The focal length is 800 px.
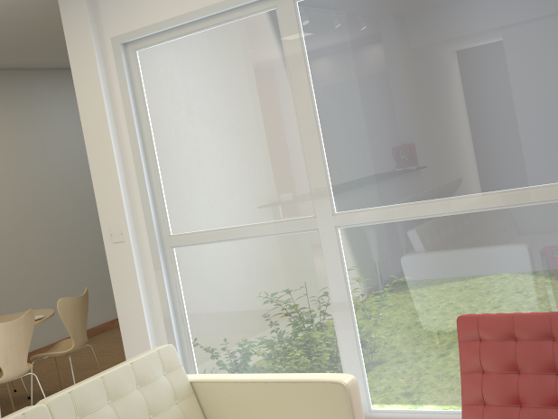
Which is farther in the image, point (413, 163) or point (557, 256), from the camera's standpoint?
point (413, 163)

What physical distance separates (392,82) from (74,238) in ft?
18.8

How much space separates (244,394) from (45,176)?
618 centimetres

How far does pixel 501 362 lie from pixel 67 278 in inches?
258

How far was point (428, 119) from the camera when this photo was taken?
14.8ft

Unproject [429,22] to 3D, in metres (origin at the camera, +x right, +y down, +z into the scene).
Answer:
(0.83, -1.03, 4.41)

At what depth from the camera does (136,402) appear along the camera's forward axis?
338cm

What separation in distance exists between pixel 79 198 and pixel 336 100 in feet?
17.9

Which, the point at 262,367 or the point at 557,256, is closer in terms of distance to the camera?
the point at 557,256

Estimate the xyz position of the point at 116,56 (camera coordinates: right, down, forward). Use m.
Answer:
(-1.13, -1.07, 5.50)

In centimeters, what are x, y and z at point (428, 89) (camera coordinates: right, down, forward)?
(83, -67, 448)

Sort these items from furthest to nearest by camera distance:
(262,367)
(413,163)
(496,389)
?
(262,367) > (413,163) > (496,389)

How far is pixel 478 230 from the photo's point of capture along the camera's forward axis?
4.46 meters

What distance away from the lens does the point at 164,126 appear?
546cm

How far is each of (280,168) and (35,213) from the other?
15.4 feet

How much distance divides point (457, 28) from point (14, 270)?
5886mm

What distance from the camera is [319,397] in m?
3.34

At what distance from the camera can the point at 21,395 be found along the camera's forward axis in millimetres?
7155

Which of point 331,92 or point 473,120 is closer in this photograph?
point 473,120

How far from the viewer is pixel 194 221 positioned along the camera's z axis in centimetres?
545

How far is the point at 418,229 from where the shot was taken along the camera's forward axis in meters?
4.64

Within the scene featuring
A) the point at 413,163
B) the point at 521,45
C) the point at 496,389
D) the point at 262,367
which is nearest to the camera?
the point at 496,389

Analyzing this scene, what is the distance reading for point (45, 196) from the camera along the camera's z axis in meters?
9.00
